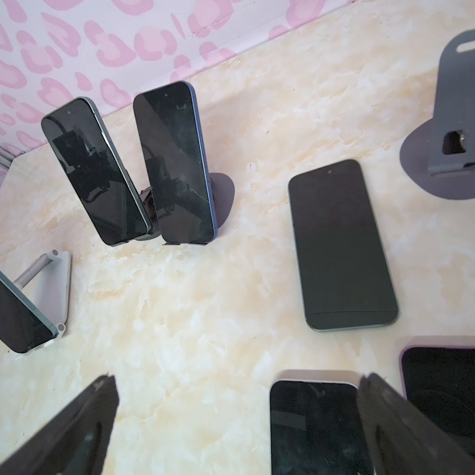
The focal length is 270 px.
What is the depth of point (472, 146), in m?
0.183
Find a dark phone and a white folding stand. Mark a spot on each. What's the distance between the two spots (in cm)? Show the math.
Dark phone: at (346, 285), depth ≈ 21.9 cm
White folding stand: at (54, 263), depth ≈ 40.5 cm
Difference across the image ≈ 36.8 cm
Depth difference = 40.5 − 21.9 = 18.6 cm
Total distance = √(difference across the image² + depth difference²) = √(36.8² + 18.6²) = 41.2 cm
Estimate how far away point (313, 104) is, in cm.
31.8
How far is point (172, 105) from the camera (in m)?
0.253
